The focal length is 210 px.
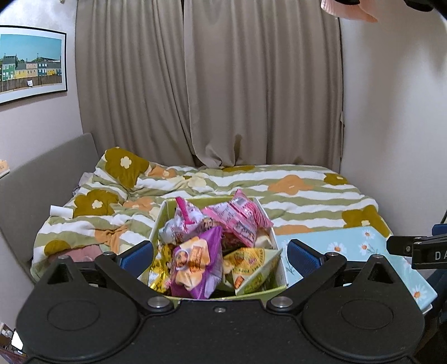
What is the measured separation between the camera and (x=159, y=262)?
35.2cm

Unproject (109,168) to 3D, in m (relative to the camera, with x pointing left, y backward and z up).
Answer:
(0.702, -1.174, 0.170)

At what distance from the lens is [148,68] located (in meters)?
1.244

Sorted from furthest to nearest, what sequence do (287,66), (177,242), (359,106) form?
(287,66) → (359,106) → (177,242)

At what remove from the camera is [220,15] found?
107.0 cm

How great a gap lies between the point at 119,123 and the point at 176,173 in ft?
2.109

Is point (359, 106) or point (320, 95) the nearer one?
point (359, 106)

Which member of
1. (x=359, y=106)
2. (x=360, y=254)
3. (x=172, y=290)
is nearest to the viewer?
(x=172, y=290)

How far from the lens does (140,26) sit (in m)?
1.066

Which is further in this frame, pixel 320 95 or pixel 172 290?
pixel 320 95

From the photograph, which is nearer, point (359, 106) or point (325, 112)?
point (359, 106)

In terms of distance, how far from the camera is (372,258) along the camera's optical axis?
0.262 ft

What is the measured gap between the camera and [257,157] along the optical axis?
5.188 feet

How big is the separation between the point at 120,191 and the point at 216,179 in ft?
1.999

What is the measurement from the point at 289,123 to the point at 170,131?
913 millimetres

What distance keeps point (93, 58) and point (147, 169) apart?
1.035m

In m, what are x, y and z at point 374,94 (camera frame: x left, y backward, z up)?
(-0.996, -0.949, 0.648)

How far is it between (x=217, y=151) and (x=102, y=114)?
0.983m

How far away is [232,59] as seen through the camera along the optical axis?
4.006 ft

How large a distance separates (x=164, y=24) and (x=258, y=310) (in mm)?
1659

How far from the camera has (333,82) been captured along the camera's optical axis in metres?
1.281

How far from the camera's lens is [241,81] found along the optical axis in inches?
50.81

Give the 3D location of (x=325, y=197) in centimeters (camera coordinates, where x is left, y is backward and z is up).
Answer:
(-59.0, -107.5, -1.7)
